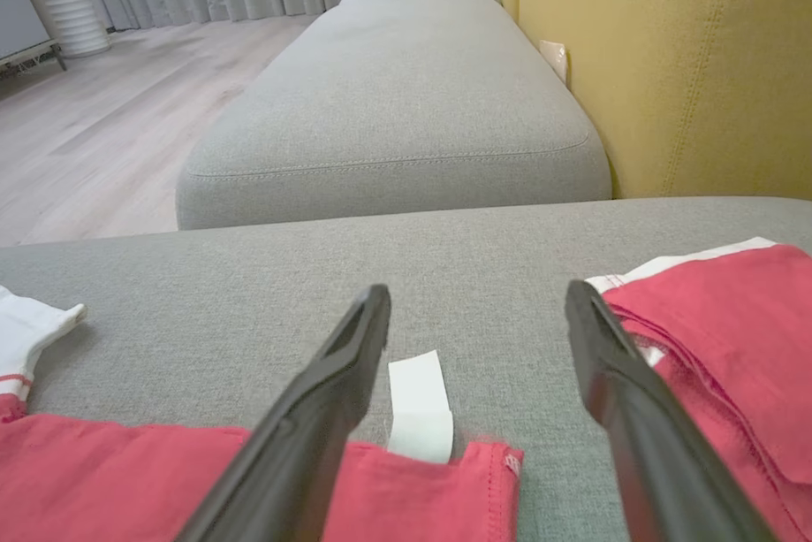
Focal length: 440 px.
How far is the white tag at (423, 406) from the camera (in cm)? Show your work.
Real span ≈ 2.7 cm
Edge pixels: (391, 406), (449, 406)
Span in pixels = 449 − 391 = 58 px
Distance from the camera = focal length × real span ÷ span in pixels = 440 × 2.7 ÷ 58 = 20.5 cm
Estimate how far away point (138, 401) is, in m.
0.208
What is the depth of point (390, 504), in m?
0.158
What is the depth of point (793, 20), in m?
0.381
